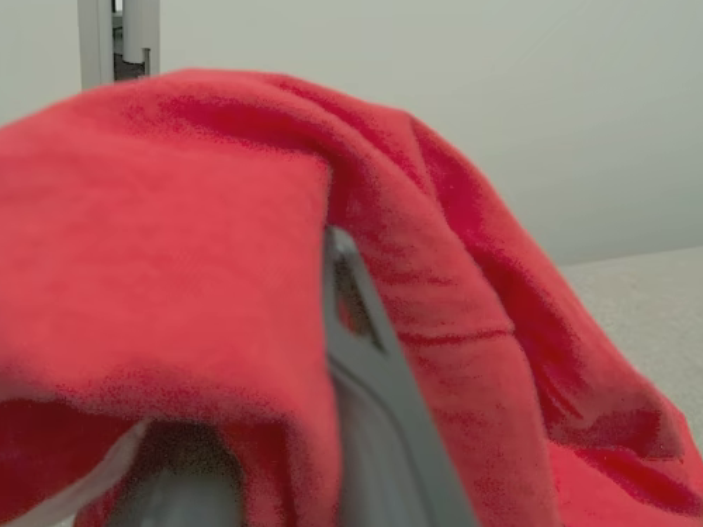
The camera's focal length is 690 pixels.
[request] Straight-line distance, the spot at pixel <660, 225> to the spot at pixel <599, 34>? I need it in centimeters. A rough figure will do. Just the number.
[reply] 38
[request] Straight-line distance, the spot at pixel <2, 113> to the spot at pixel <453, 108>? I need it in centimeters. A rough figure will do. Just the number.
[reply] 52
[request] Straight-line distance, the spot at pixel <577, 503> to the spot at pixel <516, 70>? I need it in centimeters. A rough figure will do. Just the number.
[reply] 71
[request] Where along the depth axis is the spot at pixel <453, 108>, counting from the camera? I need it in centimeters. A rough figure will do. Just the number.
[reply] 86
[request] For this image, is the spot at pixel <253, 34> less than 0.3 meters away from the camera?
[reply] no
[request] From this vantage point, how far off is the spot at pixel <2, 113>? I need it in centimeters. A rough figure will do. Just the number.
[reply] 62
